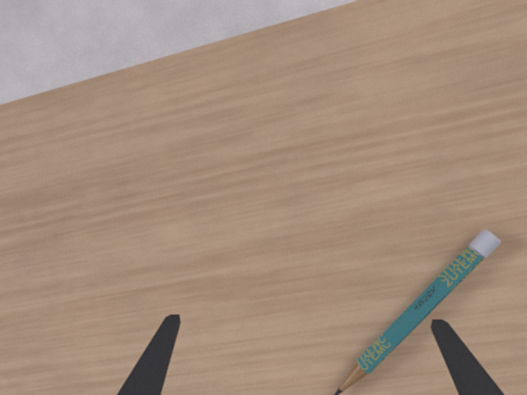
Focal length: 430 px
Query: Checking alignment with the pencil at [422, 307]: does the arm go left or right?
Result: Right.
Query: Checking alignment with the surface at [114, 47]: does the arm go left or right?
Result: Left.
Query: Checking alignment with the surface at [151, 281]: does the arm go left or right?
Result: Left.
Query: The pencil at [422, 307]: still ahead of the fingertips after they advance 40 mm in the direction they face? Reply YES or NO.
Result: YES
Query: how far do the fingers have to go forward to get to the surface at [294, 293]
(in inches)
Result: 3.2 in forward.
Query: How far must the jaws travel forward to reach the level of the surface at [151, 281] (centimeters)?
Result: About 9.5 cm, forward only.
